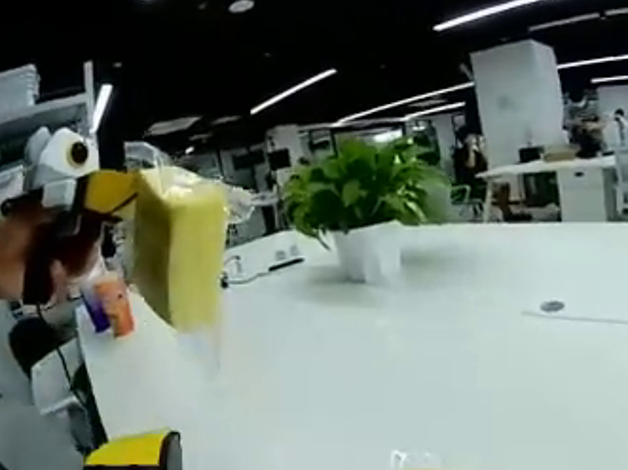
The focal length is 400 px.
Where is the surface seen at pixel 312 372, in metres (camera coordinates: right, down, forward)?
(-0.008, 0.192, 0.542)

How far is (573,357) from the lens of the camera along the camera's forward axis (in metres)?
0.380

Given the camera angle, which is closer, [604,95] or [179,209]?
[179,209]

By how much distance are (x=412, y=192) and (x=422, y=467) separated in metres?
0.636

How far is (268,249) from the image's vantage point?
1670 millimetres

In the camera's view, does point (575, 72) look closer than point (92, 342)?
No

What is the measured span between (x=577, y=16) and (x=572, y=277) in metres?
4.843

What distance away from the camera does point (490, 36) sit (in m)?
4.502

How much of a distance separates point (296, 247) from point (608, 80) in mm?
5716

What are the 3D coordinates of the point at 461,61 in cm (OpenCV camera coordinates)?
(197.6, -253.7, 507.2)

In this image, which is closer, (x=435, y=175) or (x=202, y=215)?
(x=202, y=215)

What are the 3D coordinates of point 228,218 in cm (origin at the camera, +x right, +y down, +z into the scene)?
(-5.3, -1.0, 24.1)

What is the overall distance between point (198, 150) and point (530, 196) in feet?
15.268

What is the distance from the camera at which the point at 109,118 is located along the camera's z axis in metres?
4.801

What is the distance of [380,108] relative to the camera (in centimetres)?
560.6

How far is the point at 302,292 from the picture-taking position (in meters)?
0.957

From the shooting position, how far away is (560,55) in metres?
4.584

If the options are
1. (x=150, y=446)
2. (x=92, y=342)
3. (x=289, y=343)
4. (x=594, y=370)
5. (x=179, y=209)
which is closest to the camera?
(x=150, y=446)

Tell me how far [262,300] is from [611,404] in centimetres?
79.6

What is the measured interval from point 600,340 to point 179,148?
609.0 cm

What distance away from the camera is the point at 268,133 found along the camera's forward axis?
6.072m

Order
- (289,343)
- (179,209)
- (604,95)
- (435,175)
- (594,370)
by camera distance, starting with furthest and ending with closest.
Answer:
(604,95), (435,175), (289,343), (594,370), (179,209)

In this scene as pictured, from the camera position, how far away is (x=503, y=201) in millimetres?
3669
